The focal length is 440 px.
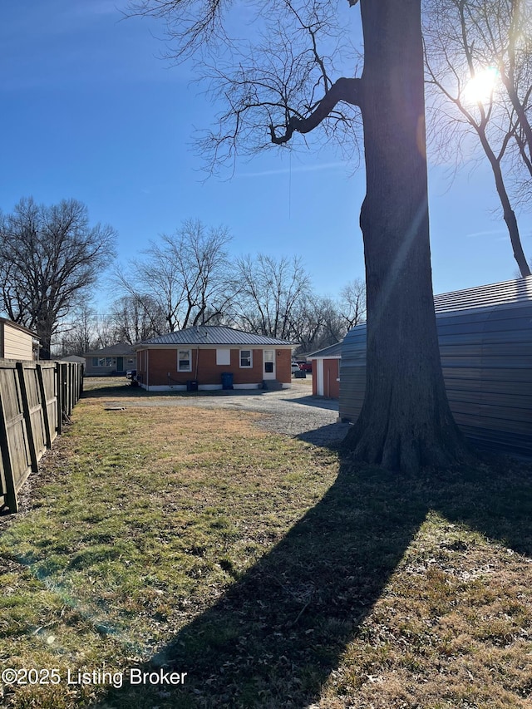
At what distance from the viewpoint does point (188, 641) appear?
2584mm

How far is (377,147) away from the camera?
6.67 m

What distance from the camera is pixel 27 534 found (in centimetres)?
409

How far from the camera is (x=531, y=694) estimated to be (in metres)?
2.11

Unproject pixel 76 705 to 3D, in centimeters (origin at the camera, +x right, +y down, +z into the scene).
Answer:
(-89, 165, 208)

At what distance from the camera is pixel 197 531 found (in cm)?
423

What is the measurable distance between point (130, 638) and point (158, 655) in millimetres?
238

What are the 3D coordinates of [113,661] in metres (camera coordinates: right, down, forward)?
(-0.82, 1.65, 2.39)

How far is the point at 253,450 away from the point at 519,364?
4617 mm

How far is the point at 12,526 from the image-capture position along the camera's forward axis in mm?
4312

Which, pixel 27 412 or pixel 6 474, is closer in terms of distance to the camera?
pixel 6 474

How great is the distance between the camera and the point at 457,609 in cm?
290

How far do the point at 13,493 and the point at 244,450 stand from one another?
399 centimetres

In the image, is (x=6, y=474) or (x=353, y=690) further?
(x=6, y=474)

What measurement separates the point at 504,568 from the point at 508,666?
1274mm

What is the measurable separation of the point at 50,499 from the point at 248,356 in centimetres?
2175

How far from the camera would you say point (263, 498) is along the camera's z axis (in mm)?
5250

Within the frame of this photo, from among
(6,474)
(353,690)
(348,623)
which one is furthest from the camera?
(6,474)

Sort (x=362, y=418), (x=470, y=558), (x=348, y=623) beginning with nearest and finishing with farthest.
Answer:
(x=348, y=623) → (x=470, y=558) → (x=362, y=418)

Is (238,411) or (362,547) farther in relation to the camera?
(238,411)

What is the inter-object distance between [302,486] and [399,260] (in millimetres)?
3500

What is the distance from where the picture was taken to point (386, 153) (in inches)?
259

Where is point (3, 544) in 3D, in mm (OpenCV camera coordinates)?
(-2282, 1656, 3863)
